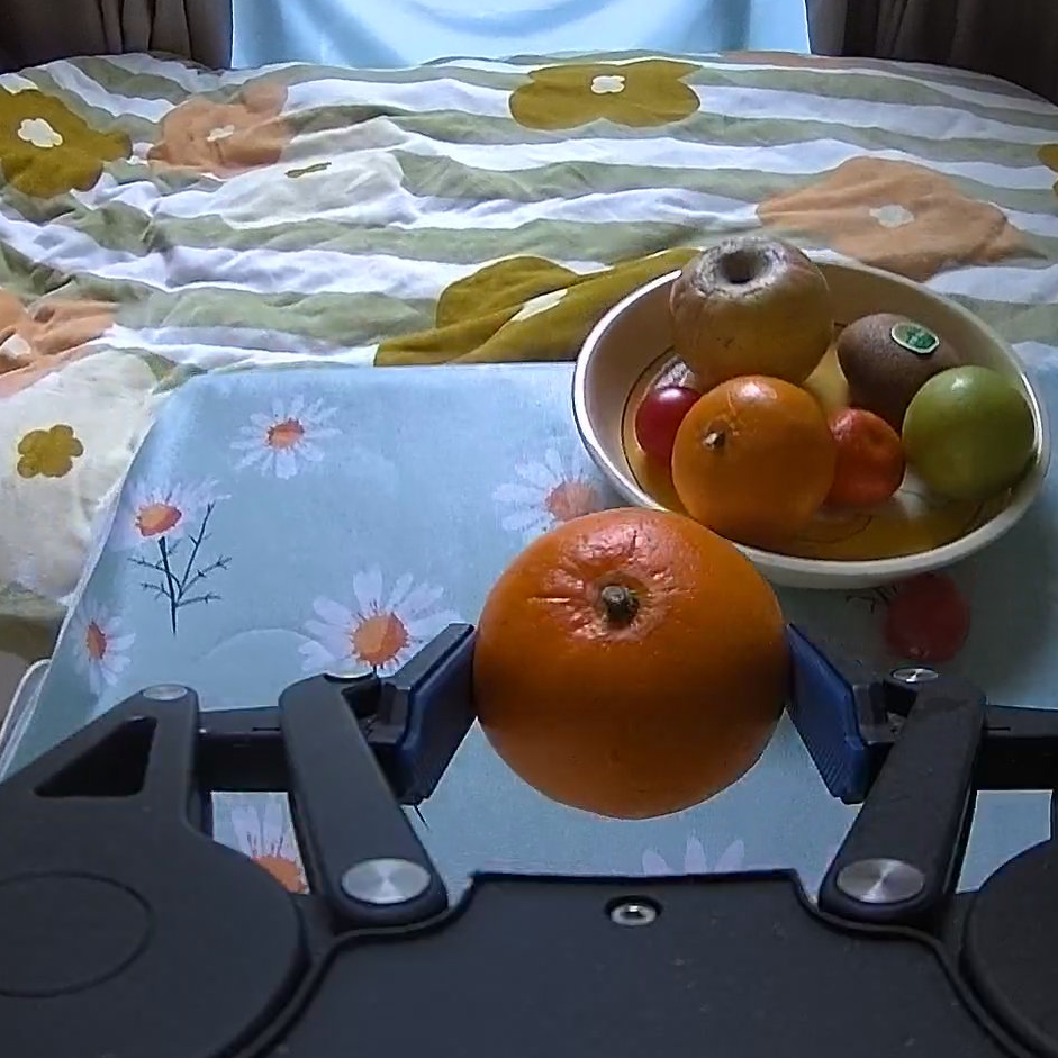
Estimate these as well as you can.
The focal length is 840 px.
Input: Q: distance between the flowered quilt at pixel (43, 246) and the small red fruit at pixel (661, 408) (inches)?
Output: 38.0 in
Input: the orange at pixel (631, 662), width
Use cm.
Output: 5.1 cm
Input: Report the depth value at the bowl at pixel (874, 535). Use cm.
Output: 31.9 cm
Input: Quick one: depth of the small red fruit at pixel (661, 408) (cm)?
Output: 33.7 cm
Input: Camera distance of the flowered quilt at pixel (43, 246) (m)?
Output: 0.864 m
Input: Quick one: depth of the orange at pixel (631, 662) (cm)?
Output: 12.3 cm
